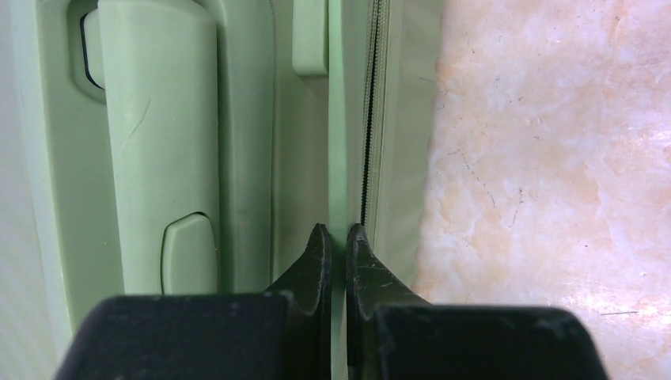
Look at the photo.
[request] How far do I need to slide sideways to line up with the zipper located at <371, 116> in millimeters?
[reply] 15 right
[request] Would moving the gripper 30 millimeters in its pointing direction leave it still before the zipper located at <371, 116>? (Y/N)
[reply] Y.
